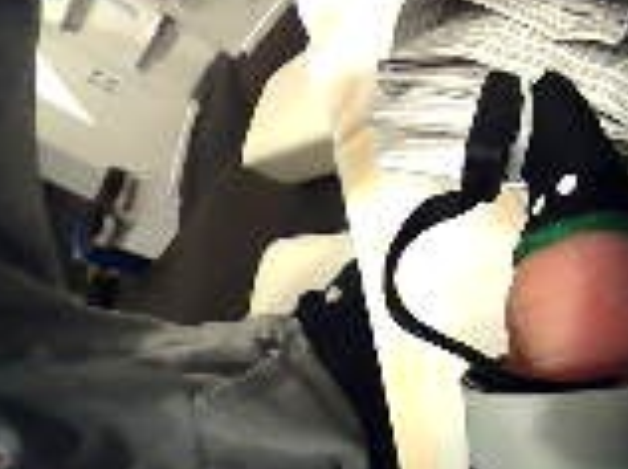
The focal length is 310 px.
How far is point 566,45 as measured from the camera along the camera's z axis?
6.3 centimetres

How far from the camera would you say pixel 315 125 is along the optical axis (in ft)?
2.823

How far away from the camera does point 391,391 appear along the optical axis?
0.448ft

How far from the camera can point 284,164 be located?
1108mm

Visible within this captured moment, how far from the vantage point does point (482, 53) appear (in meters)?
0.088

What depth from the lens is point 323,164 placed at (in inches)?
42.09

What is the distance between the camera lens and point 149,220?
2.542 meters

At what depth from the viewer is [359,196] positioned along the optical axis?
0.581 feet
